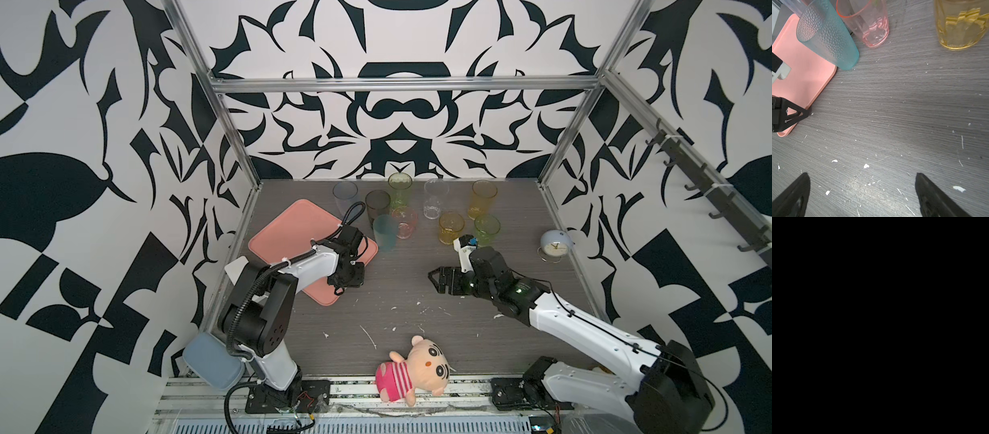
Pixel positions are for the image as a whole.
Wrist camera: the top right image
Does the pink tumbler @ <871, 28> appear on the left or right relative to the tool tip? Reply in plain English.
With the gripper as reference, the pink tumbler @ <871, 28> sits to the right.

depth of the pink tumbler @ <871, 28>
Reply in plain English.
The camera's distance to the pink tumbler @ <871, 28> comes out to 22.3 cm.

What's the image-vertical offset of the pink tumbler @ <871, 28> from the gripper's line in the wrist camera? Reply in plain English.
The gripper-frame vertical offset from the gripper line to the pink tumbler @ <871, 28> comes out to 11.1 cm up.

